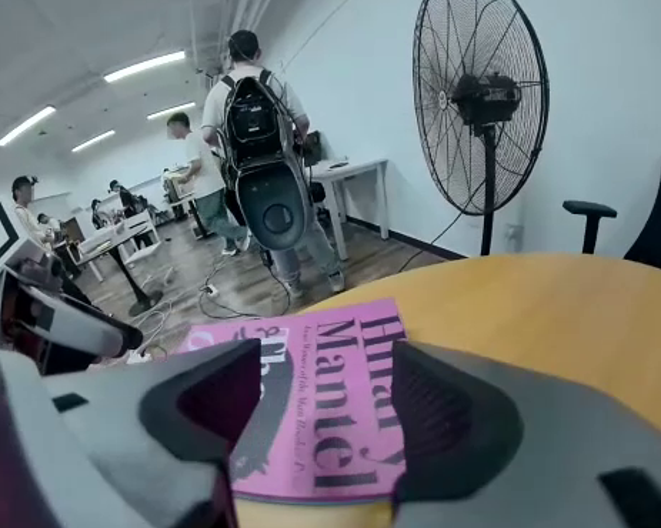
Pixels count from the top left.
Which object, the pink cover seen at (329, 410) or the surface at (390, 92), has more distance to the camera? Answer: The surface at (390, 92) sits farther back.
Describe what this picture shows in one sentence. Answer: A gripper reaches toward a book on a round wooden table, in a room with a large black fan and several people in the background.
Need the closer of the surface at (514, 241) and the surface at (518, 136) to the camera. Answer: Looks like the surface at (518, 136).
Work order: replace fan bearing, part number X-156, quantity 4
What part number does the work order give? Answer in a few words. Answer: Part number X-156
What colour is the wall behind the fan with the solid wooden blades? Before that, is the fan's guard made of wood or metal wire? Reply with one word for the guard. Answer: Wire
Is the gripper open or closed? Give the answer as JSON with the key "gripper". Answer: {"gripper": "open"}
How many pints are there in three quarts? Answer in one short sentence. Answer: There are six pints in three quarts.
